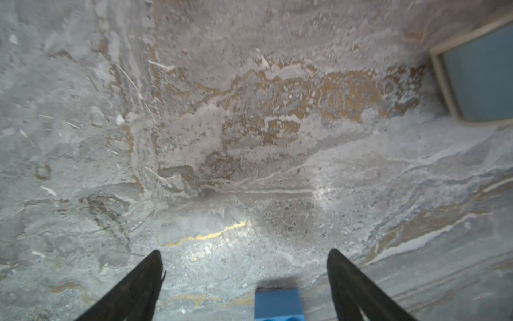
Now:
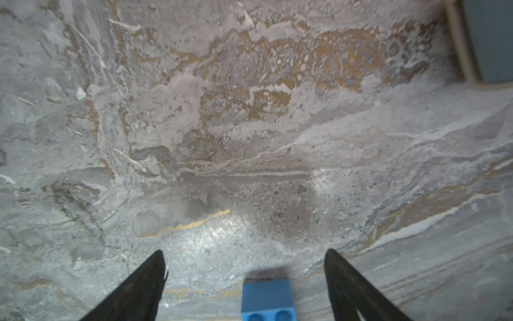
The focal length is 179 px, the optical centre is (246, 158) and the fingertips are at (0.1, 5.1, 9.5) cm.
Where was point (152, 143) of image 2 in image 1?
[178, 163]
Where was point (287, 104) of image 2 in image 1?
[297, 132]
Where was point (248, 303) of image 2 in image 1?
[260, 310]
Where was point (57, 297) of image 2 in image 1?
[83, 301]
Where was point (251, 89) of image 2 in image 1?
[266, 118]
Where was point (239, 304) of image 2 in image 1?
[251, 311]
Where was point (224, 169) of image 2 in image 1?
[240, 186]
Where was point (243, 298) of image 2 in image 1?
[255, 306]
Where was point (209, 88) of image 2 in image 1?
[229, 117]
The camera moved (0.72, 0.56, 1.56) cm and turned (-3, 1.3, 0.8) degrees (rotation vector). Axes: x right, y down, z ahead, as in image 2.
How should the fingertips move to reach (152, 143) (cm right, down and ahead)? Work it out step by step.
In image 1: (178, 163)
Lens distortion: small
With the camera's turn undone = (178, 163) rotated by (3, -1.3, -0.8) degrees = (173, 155)
Disparity in x = 173 - 152 = 21 px
Pixels from centre = 173 - 246 = -73 px
Depth = (focal length × move right - pixels from centre × move ahead) / disparity = (179 × 0.72 - (-73) × 1.56) / 21 = (128.88 - (-113.88)) / 21 = 242.76 / 21 = 11.6 cm
Right of the camera = (x - centre x) × depth / focal length = (152 - 246) × 11.6 / 179 = -6.1 cm
Down from the camera = (y - centre y) × depth / focal length = (143 - 158) × 11.6 / 179 = -1.0 cm
From the fingertips = (right, down, depth) - fingertips = (-6.1, -1.0, 11.6) - (0.1, 5.1, 9.5) = (-6.2, -6.1, 2.1) cm
Between the fingers? no
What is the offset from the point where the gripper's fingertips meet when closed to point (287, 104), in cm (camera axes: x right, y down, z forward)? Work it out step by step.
In image 1: (297, 132)
Lens distortion: small, but non-square pixels can throw off triangulation
Depth ≈ 10.0 cm
Right of the camera ≈ 2.3 cm
Down from the camera ≈ -2.8 cm
From the fingertips = (right, down, depth) - fingertips = (2.3, -2.8, 10.0) - (0.1, 5.1, 9.5) = (2.2, -7.9, 0.5) cm
Between the fingers? no
